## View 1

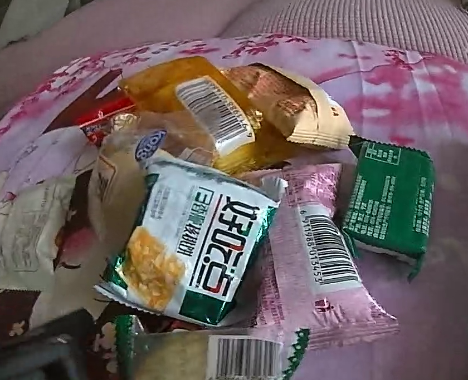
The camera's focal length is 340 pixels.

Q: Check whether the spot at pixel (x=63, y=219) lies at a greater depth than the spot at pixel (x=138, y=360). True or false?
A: true
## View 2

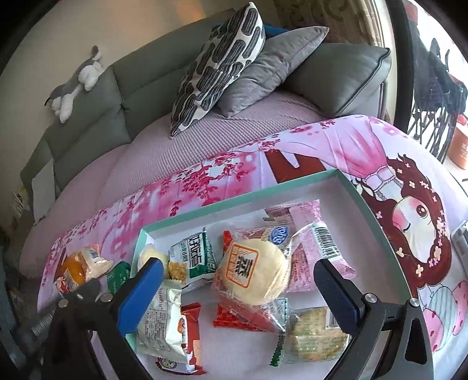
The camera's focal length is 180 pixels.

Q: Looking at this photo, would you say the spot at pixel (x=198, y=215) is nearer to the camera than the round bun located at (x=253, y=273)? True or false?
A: false
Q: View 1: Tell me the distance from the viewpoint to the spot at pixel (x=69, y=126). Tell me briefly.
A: Somewhere near 29.4 centimeters.
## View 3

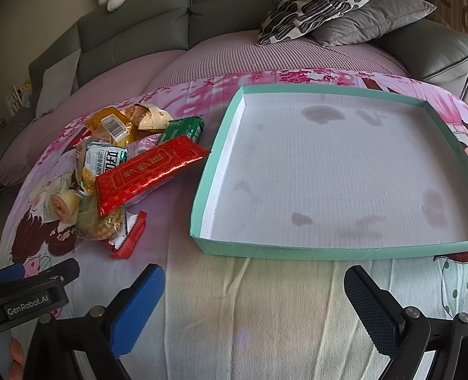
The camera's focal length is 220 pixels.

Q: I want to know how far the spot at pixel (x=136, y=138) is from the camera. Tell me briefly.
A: That's 28.0 centimeters.
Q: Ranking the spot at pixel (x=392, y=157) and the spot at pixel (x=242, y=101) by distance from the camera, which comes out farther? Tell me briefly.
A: That would be the spot at pixel (x=242, y=101).
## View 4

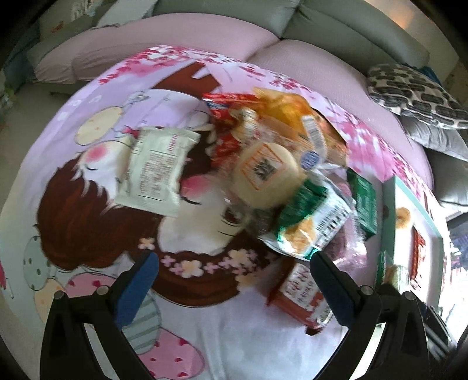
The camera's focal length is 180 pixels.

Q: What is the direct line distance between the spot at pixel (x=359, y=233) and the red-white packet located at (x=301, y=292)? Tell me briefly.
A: Somewhere around 7.9 centimeters.
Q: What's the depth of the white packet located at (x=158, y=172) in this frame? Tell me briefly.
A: Roughly 14.5 centimeters.
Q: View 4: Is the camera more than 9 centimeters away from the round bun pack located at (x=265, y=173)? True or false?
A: true
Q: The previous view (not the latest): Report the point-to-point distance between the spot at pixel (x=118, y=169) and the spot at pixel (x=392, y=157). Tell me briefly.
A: Best guess: 28.6 centimeters.
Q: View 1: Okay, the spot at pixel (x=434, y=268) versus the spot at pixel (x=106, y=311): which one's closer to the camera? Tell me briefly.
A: The spot at pixel (x=434, y=268), it seems.
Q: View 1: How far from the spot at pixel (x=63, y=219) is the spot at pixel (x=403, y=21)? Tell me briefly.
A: The distance is about 41.9 centimeters.
